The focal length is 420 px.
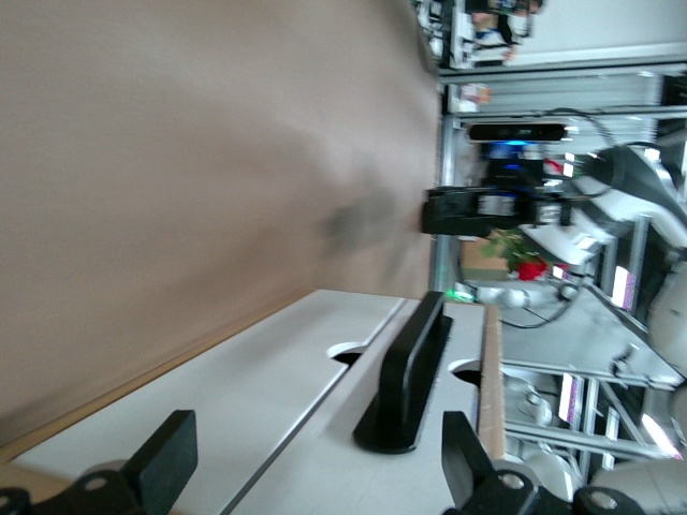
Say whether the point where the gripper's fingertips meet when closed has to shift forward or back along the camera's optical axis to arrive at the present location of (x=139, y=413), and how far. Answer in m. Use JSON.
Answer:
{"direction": "forward", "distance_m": 0.060}

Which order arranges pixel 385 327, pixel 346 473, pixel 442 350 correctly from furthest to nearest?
1. pixel 385 327
2. pixel 442 350
3. pixel 346 473

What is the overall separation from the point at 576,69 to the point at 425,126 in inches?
18.44

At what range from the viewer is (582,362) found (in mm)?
2045

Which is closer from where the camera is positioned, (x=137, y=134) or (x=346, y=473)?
(x=346, y=473)

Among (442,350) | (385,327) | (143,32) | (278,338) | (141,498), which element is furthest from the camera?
(385,327)

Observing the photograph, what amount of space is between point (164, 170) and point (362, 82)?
0.436m

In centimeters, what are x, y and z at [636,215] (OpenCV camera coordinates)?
(40.0, -6.5, 57.1)

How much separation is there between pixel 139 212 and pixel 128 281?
0.041m

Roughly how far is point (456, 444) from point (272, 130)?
0.325 meters

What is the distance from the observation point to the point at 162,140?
25.6cm

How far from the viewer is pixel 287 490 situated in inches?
6.64

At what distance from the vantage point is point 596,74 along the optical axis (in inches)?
46.79

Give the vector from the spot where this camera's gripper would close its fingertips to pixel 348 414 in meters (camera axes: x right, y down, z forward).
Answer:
(0.011, 0.021, 0.061)

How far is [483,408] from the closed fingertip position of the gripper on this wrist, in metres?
0.105

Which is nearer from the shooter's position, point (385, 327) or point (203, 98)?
point (203, 98)

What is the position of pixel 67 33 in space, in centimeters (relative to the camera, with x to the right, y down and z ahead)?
(-13.2, -10.8, 19.5)

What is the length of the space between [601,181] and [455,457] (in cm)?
56.4

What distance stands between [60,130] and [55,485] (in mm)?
160

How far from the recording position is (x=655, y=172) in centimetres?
56.0

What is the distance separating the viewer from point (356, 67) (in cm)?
59.0

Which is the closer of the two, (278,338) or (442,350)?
(442,350)

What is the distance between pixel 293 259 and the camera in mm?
445

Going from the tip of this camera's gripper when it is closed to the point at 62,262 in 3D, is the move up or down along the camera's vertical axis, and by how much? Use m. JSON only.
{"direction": "up", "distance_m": 0.062}

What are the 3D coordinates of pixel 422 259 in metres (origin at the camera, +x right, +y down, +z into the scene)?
(0.241, -0.010, 1.329)

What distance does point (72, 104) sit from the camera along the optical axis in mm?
199

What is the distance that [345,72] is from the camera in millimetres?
546
